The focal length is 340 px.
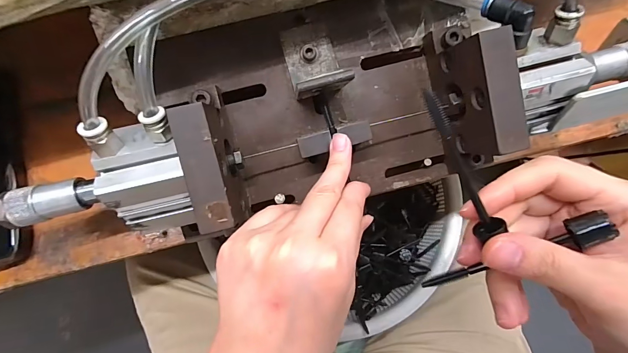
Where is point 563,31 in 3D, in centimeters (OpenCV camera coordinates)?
(14.8, -8.6, 19.9)

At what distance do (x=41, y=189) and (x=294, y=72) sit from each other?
0.178 meters

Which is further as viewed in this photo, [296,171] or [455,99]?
[296,171]

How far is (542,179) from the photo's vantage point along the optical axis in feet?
0.510

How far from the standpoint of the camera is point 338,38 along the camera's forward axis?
0.811 ft

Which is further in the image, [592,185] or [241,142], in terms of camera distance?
[241,142]

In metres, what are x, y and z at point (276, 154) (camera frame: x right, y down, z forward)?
(-0.028, -0.016, 0.253)

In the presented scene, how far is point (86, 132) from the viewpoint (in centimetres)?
17.7

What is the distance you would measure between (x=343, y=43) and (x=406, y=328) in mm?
356

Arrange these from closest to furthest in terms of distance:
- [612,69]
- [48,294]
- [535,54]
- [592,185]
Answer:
[592,185]
[535,54]
[612,69]
[48,294]

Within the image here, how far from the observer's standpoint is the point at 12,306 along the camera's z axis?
3.073ft

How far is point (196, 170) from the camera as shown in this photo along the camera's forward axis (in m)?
0.183

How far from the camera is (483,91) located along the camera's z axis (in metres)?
0.193

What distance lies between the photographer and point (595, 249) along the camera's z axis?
154 millimetres

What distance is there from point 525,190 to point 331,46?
0.157 meters

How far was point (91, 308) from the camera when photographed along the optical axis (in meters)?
0.946

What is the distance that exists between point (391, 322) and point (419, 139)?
0.271m

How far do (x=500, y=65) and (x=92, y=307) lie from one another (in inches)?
44.51

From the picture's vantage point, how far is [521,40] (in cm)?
19.5

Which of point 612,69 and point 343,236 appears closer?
point 343,236

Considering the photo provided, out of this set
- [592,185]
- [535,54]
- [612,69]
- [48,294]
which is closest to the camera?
[592,185]

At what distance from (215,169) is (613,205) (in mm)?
191

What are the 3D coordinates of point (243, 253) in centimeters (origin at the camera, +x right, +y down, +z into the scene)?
(-3.5, 3.8, 16.5)
